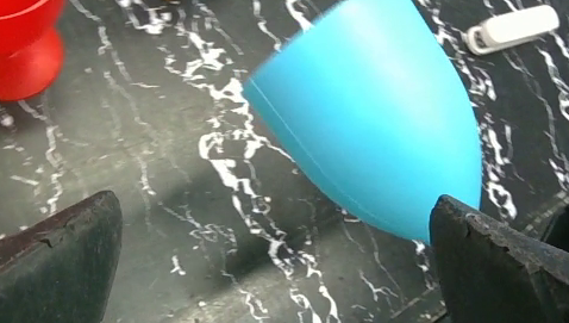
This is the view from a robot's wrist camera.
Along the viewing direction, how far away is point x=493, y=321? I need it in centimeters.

About 11 centimeters from the camera.

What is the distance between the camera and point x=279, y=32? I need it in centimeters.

It's roughly 46 centimeters from the lens.

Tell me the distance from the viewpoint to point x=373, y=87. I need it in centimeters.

19 centimeters from the camera.

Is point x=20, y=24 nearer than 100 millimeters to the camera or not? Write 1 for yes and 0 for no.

0

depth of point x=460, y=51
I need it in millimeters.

I'd estimate 544 millimeters.

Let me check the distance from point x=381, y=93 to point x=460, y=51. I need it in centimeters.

My estimate is 39 centimeters.

